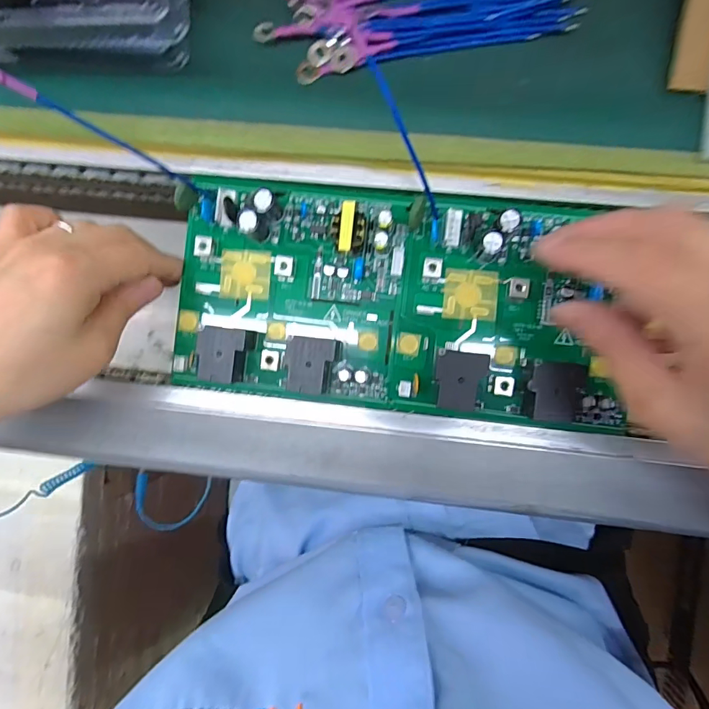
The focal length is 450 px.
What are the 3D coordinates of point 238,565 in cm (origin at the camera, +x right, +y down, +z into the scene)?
(-10.0, 18.3, 38.7)

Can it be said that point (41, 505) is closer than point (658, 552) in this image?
Yes

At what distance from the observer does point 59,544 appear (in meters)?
0.508

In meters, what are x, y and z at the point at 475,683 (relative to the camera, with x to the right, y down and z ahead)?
(0.052, 0.142, 0.192)

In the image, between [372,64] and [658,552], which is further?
[658,552]

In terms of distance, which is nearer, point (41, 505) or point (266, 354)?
point (266, 354)

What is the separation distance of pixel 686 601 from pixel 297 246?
2.022 ft

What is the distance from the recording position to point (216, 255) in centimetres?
26.5

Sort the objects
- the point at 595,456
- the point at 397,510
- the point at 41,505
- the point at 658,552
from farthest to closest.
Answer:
the point at 658,552, the point at 41,505, the point at 397,510, the point at 595,456

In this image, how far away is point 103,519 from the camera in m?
0.554

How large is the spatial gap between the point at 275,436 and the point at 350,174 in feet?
0.504

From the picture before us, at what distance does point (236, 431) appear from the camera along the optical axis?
25.1 centimetres

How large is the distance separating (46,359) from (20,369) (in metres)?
0.010

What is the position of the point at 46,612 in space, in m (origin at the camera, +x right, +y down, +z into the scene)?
(-0.354, 0.297, 0.514)

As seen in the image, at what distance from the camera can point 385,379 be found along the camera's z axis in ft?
0.841

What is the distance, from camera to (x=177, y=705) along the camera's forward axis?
18.1 cm

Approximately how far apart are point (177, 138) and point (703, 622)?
27.39 inches

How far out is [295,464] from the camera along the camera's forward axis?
24.9 centimetres

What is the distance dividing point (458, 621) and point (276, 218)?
233 mm

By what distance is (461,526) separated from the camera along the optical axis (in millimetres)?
330

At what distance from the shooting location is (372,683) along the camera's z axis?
0.191 metres

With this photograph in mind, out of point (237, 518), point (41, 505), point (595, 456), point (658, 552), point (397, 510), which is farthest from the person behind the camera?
point (658, 552)

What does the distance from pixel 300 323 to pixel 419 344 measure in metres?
0.070
